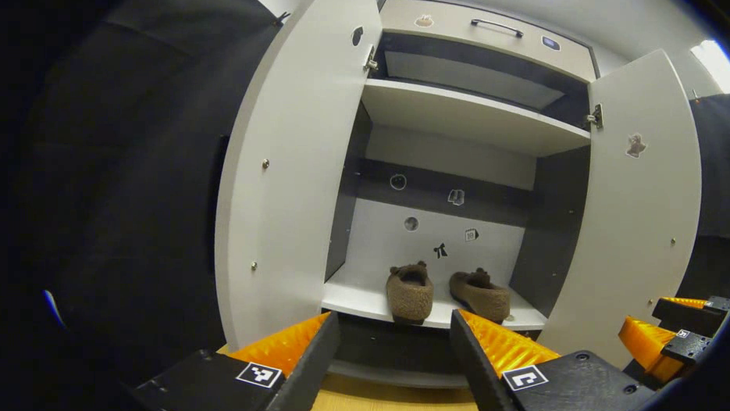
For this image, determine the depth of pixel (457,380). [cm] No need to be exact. ~44 cm
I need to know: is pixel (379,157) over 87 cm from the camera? No
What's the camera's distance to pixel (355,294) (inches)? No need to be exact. ~21 in
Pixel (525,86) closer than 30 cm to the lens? No
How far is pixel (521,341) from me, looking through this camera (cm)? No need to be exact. ~8 cm
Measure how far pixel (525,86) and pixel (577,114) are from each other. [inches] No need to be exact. ~6 in
